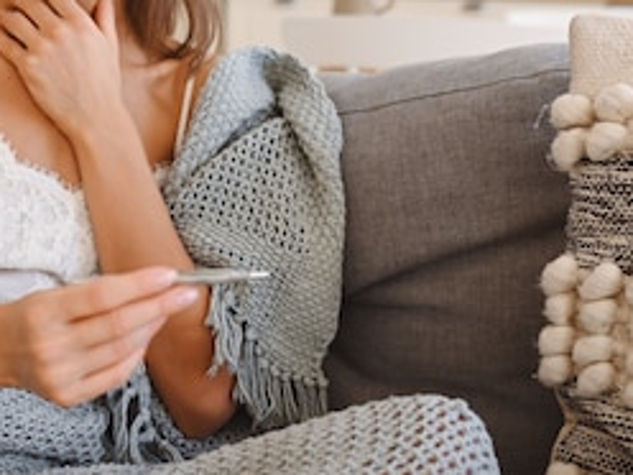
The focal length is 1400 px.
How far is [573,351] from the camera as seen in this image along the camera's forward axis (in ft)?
3.50

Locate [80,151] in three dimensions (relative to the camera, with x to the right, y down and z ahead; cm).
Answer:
(-21, -7, 123)

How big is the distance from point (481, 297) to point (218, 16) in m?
0.41

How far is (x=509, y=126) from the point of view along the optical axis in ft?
4.07

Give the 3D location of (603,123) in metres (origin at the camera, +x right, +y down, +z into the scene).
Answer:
(0.21, -0.08, 1.05)

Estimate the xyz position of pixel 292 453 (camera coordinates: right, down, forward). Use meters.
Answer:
(-0.02, 0.14, 0.92)

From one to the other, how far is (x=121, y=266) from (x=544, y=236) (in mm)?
370

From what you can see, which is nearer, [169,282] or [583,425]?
[169,282]

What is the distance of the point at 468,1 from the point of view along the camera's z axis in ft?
13.8

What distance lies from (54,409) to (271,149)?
1.03 ft

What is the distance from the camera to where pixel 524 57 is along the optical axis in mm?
1280

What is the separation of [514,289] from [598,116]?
225mm

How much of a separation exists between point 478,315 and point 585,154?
0.77ft

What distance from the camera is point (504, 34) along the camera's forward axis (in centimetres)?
211

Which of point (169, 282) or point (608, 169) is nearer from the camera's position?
point (169, 282)

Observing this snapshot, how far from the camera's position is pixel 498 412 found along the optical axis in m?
1.26

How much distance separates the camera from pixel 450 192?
1.25 m

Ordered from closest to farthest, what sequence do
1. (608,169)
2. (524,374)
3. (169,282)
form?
(169,282)
(608,169)
(524,374)

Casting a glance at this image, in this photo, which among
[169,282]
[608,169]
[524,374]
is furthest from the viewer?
[524,374]

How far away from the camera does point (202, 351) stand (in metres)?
1.20

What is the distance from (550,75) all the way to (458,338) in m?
0.25

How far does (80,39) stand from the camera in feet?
4.17

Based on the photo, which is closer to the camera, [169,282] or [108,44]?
[169,282]
